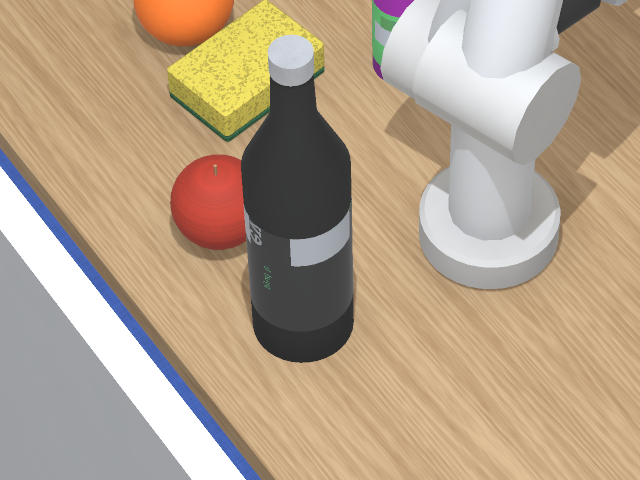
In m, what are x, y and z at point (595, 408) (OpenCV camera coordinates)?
(0.201, 0.123, 1.740)

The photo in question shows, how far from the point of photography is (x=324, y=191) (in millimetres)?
1623

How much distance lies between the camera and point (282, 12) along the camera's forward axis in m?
1.939

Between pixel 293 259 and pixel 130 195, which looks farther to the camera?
pixel 130 195

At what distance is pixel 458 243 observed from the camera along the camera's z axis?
1791 mm

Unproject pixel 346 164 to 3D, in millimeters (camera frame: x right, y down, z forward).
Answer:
(18, -52, 1637)

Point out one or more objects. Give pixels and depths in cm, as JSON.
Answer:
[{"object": "sponge", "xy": [235, 71], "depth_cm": 190.1}]

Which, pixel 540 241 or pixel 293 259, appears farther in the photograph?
pixel 540 241

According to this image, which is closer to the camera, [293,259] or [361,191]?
[293,259]

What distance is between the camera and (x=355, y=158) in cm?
188.9

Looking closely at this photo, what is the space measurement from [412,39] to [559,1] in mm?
167

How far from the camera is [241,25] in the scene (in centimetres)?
193.1

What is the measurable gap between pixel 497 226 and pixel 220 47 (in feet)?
0.956

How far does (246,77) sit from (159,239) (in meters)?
0.154

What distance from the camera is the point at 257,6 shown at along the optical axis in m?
1.944

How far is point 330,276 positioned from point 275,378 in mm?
108

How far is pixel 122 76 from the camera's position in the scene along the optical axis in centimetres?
194.7

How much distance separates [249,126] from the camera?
1.909m
